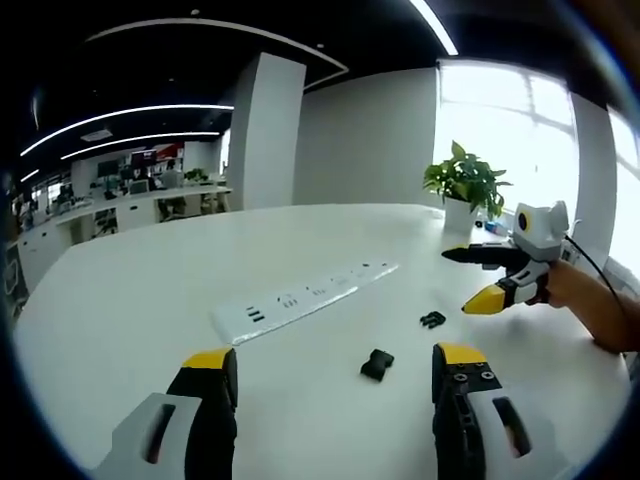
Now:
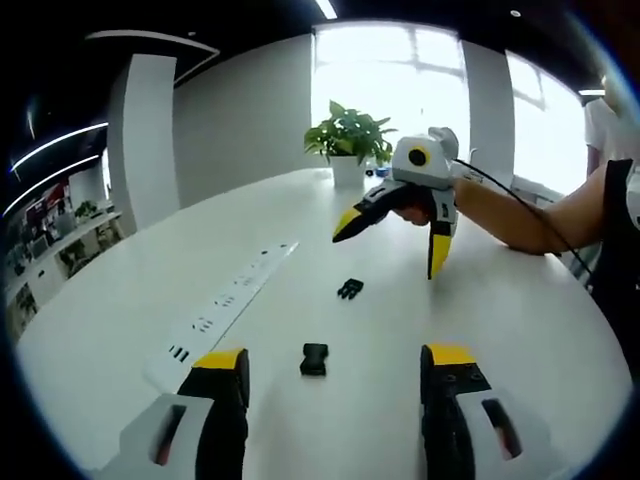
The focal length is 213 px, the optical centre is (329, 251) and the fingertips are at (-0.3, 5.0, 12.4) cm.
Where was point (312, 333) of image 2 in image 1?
[385, 343]
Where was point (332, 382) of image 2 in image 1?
[386, 388]
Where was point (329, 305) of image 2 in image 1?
[409, 327]
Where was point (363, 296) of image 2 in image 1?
[442, 330]
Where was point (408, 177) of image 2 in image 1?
[519, 242]
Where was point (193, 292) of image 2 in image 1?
[288, 273]
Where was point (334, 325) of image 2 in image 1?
[408, 343]
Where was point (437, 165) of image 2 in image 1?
[536, 232]
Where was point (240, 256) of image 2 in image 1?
[340, 261]
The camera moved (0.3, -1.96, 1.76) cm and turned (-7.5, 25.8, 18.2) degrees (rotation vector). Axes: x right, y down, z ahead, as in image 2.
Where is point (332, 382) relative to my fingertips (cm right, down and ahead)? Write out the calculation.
Same point in image 1: (386, 388)
Lens distortion: large, but it has little effect on this depth
Corrected for the turn = (386, 388) rotated by (7.5, -25.8, -18.2) degrees = (321, 339)
Shift in y = 339 - 382 = -43 px
Pixels from centre = 339 - 251 = 88 px
Depth = (focal length * move down - pixels from centre * move ahead) / shift = (213 * (-1.96) - 88 * 1.76) / (-43) = (-417.48 - 154.88) / (-43) = -572.36 / (-43) = 13.3 cm
Right of the camera ~ 0.2 cm
Down from the camera ~ 9.5 cm
From the fingertips = (right, down, depth) - fingertips = (0.2, 9.5, 13.3) - (-0.3, 5.0, 12.4) = (0.5, 4.5, 0.9) cm
If I closed now, would that point be between the fingertips? no
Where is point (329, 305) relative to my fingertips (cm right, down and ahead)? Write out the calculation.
Same point in image 1: (409, 327)
Lens distortion: too large to triangulate
Depth ~ 21.8 cm
Right of the camera ~ 0.0 cm
Down from the camera ~ 5.7 cm
From the fingertips = (right, down, depth) - fingertips = (0.0, 5.7, 21.8) - (-0.3, 5.0, 12.4) = (0.3, 0.7, 9.4) cm
If I closed now, would that point be between the fingertips? no
